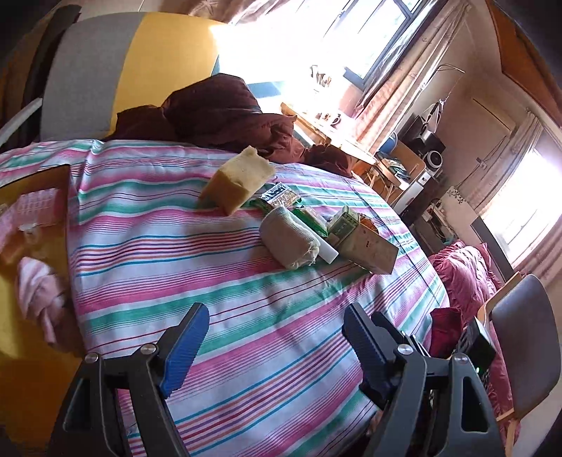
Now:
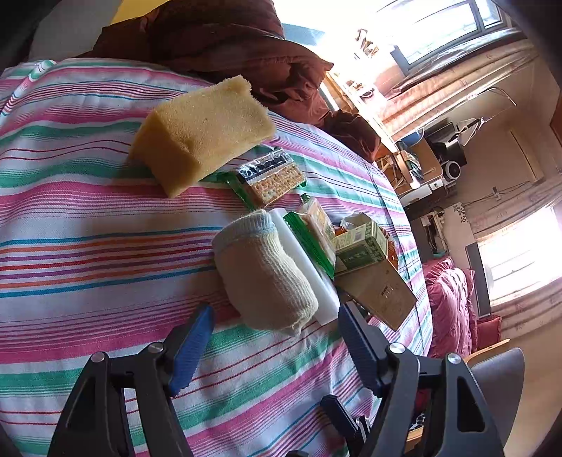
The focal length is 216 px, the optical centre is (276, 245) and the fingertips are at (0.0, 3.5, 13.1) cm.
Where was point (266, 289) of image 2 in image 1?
[290, 236]
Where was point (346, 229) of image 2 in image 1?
[333, 218]
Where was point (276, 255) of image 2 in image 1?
[291, 221]
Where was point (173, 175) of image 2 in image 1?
[233, 200]
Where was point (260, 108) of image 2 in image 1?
[264, 161]
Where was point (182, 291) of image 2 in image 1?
[248, 256]
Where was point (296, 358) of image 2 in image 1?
[322, 291]
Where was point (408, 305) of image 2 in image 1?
[392, 252]
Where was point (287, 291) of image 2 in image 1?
[301, 234]
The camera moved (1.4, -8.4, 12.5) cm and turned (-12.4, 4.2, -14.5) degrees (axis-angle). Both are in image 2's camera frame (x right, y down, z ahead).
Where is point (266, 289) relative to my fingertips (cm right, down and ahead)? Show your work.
In image 1: (290, 236)
Lens distortion: small
With the camera's turn undone = (290, 236) rotated by (12.4, -4.2, 14.5) degrees = (282, 191)
Shift in y = 191 - 289 = -98 px
Pixels from centre = 191 - 245 = -54 px
Depth = (focal length × move down - pixels from centre × move ahead) / shift = (216 × (-8.4) - (-54) × 12.5) / (-98) = (-1814.4 - (-675)) / (-98) = -1139.4 / (-98) = 11.6 cm
Right of the camera = (x - centre x) × depth / focal length = (266 - 276) × 11.6 / 216 = -0.5 cm
Down from the camera = (y - centre y) × depth / focal length = (289 - 245) × 11.6 / 216 = 2.4 cm
Offset = (right, down, depth) - fingertips = (-0.5, 2.4, 11.6) - (0.0, 3.5, 13.1) = (-0.5, -1.1, -1.5) cm
Would closing now pinch that exact spot? maybe
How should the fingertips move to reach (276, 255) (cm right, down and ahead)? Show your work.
In image 1: (291, 221)
Lens distortion: small
With the camera's turn undone = (291, 221) rotated by (12.4, -4.2, 14.5) degrees = (287, 175)
Shift in y = 175 - 255 = -80 px
Pixels from centre = 175 - 245 = -70 px
Depth = (focal length × move down - pixels from centre × move ahead) / shift = (216 × (-8.4) - (-70) × 12.5) / (-80) = (-1814.4 - (-875)) / (-80) = -939.4 / (-80) = 11.7 cm
Right of the camera = (x - centre x) × depth / focal length = (276 - 276) × 11.7 / 216 = 0.0 cm
Down from the camera = (y - centre y) × depth / focal length = (255 - 245) × 11.7 / 216 = 0.5 cm
Offset = (right, down, depth) - fingertips = (0.0, 0.5, 11.7) - (0.0, 3.5, 13.1) = (0.0, -3.0, -1.4) cm
Would closing now pinch that exact spot? no
